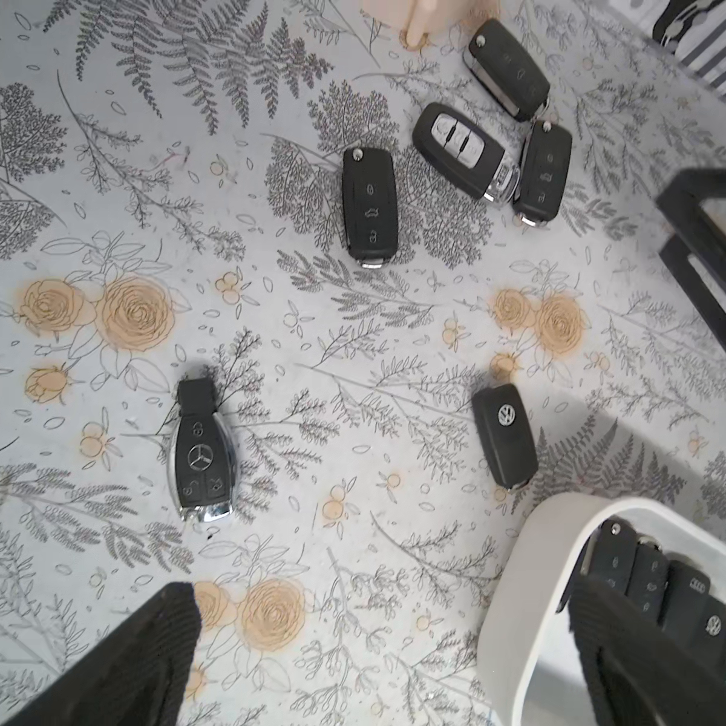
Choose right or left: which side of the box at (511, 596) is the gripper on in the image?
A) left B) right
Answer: A) left
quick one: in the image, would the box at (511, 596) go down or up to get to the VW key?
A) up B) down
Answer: A) up
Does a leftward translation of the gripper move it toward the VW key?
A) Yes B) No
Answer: B) No
